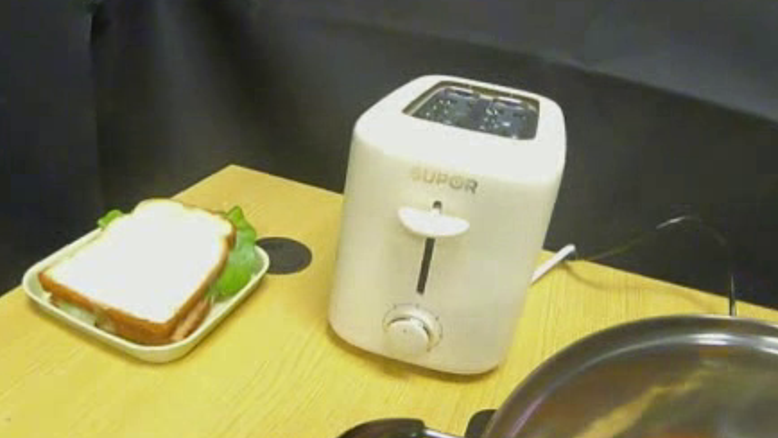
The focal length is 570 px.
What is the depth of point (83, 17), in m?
0.548
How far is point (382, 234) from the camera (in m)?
0.312
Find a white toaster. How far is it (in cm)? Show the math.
Position in the image: (456, 148)
Edges: (344, 201), (542, 244)
Size in the image = sqrt((542 - 344)**2 + (244 - 201)**2) = 203 px
Physical size ~ 11.2 cm
Depth = focal length * physical size / size in the image = 570 * 11.2 / 203 = 31.4 cm
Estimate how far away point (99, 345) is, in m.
0.304
